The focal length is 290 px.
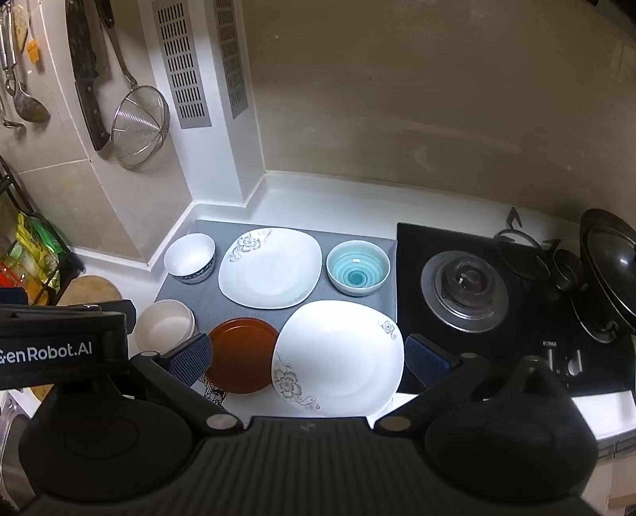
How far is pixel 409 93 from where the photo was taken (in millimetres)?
542

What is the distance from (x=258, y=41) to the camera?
508mm

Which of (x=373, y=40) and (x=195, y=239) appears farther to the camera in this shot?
(x=195, y=239)

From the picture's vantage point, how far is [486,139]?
0.569m

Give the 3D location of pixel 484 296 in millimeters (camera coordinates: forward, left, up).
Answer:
(533, -353, -59)

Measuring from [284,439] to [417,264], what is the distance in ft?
2.059

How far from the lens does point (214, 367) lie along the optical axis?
0.495 m

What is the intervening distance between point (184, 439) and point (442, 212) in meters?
0.810

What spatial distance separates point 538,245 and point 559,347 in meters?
0.302

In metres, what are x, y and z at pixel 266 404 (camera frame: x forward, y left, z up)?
(0.451, 0.073, -0.225)

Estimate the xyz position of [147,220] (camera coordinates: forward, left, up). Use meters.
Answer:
(0.568, 0.351, 0.102)

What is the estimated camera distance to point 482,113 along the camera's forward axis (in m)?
0.523

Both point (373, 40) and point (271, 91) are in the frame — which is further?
point (271, 91)

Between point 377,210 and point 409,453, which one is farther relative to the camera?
point 377,210

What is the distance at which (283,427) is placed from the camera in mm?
56

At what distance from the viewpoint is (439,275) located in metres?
0.600

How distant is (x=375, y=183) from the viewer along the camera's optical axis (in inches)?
29.18

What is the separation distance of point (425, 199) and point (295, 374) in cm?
54.9

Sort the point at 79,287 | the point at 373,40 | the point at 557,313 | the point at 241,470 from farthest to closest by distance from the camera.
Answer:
the point at 79,287
the point at 557,313
the point at 373,40
the point at 241,470

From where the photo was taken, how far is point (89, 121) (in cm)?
33.3

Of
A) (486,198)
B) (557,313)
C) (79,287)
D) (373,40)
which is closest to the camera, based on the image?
(373,40)

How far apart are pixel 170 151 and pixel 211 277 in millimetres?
306

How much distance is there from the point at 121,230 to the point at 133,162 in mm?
141
